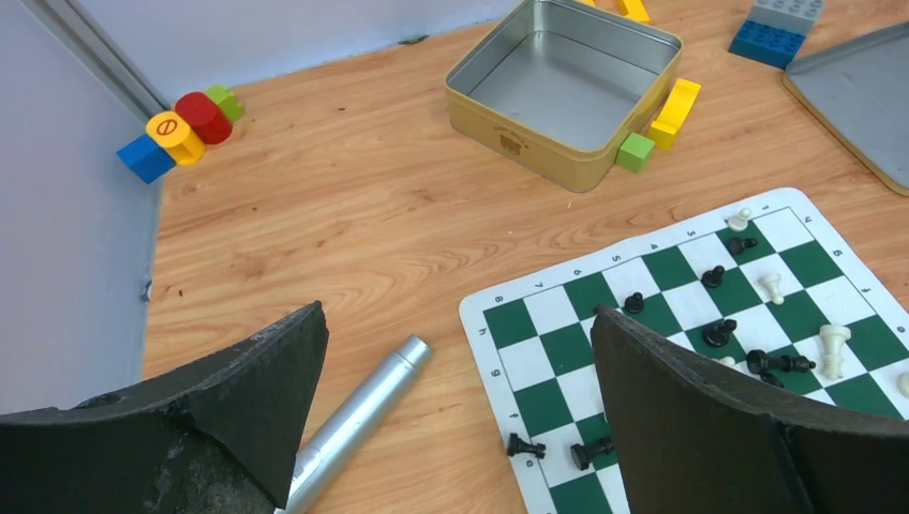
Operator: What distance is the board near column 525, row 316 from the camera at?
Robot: 40.0 cm, roughly.
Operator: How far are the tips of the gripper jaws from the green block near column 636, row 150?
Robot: That's about 35.6 cm.
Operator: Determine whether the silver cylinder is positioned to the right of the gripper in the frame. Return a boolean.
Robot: false
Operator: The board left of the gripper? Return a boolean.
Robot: false
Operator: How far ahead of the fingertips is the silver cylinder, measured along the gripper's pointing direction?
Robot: 2.7 cm more.
